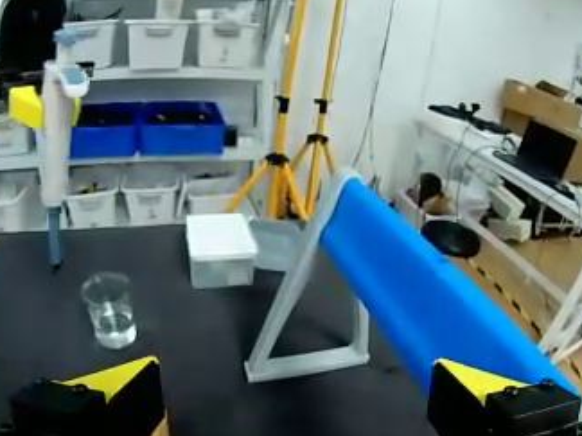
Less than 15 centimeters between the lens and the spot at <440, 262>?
No
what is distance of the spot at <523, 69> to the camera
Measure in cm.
About 278.5 centimeters
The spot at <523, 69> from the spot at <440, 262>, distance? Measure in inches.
About 139.4 inches
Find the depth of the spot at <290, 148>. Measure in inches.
About 98.2 inches
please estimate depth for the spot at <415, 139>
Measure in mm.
About 2805 millimeters
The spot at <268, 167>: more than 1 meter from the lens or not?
Yes
